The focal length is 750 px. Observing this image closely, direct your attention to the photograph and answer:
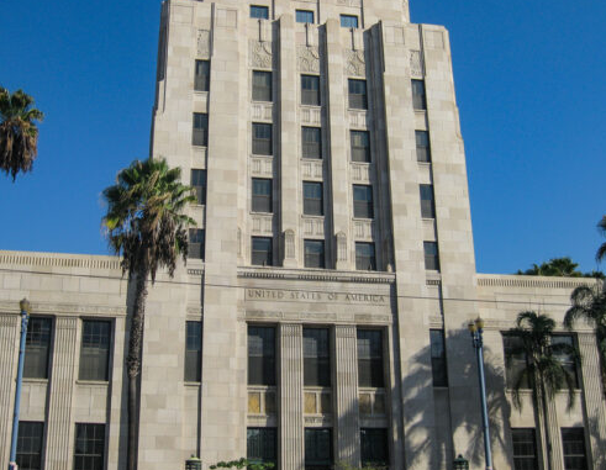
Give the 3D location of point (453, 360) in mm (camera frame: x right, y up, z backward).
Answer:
(8460, -7071, -42715)

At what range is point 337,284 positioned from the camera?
4285cm

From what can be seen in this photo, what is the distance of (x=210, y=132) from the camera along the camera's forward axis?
1756 inches

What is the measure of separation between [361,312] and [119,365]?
13.5 meters

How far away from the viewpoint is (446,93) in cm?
4905

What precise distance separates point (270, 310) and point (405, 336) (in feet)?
25.2

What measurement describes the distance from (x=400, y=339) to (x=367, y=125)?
13994 millimetres

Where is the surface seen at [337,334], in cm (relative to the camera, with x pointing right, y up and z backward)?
(192, -555, -4205)

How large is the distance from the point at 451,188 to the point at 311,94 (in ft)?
34.7

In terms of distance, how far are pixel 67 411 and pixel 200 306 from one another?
8.60 m

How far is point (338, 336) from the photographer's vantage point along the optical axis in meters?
42.1

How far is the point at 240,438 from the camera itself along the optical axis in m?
39.6

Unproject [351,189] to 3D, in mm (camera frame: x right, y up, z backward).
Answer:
(2921, 2776, -45851)

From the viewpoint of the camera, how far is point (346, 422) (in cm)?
4074

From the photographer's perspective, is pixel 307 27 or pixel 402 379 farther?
pixel 307 27

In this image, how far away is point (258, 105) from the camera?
154ft

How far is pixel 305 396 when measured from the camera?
41.2 m

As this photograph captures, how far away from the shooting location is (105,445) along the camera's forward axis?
125ft

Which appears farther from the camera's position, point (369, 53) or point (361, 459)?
point (369, 53)

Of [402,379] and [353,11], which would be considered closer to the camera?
[402,379]

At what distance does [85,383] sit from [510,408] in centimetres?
2310
